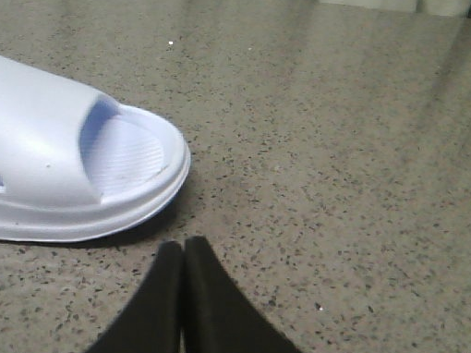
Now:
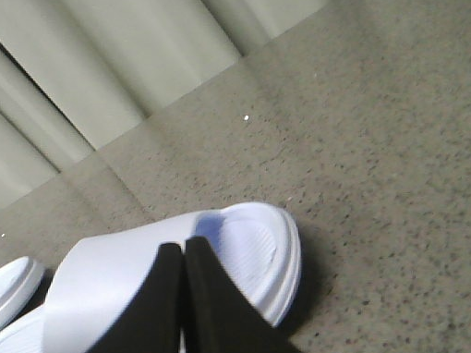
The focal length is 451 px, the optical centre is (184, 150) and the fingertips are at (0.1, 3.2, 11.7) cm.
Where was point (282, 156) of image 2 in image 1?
[189, 95]
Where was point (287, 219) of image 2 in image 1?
[187, 151]
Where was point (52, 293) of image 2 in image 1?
out of view
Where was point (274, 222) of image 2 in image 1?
[174, 145]
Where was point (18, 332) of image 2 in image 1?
out of view
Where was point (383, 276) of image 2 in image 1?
[234, 238]
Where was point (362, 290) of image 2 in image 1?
[210, 240]
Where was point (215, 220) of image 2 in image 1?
[109, 110]
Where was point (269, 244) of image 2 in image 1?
[156, 159]
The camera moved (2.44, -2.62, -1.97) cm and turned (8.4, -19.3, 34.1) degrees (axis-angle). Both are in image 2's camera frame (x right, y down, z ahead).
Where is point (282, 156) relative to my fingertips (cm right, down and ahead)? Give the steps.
In image 1: (189, 95)
Lens distortion: small
Corrected for the turn = (189, 95) rotated by (-8.4, 19.3, -34.1) degrees = (323, 118)
Parallax in x = 323 - 282 = 41 px
Pixels from centre = 323 - 184 = 139 px
Depth = (focal length * move right - pixels from centre * move ahead) / parallax = (451 * 2.44 - 139 * (-1.97)) / 41 = (1100.44 - (-273.83)) / 41 = 1374.27 / 41 = 33.5 cm
Right of the camera = (x - centre x) * depth / focal length = (282 - 184) * 33.5 / 451 = 7.3 cm
Down from the camera = (y - centre y) * depth / focal length = (156 - 150) * 33.5 / 451 = 0.4 cm
From the fingertips = (right, down, depth) - fingertips = (7.3, 0.4, 33.5) - (0.1, 3.2, 11.7) = (7.2, -2.8, 21.8) cm
Would closing now pinch that exact spot? no
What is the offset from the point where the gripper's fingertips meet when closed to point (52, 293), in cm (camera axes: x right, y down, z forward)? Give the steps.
In image 1: out of view, so can't triangulate
Depth: about 22.6 cm
Right of the camera = (x - centre x) * depth / focal length = (52 - 184) * 22.6 / 451 = -6.6 cm
Down from the camera = (y - centre y) * depth / focal length = (293 - 150) * 22.6 / 451 = 7.2 cm
From the fingertips = (right, down, depth) - fingertips = (-6.6, 7.2, 22.6) - (0.1, 3.2, 11.7) = (-6.7, 4.0, 10.9) cm
Would closing now pinch that exact spot? no
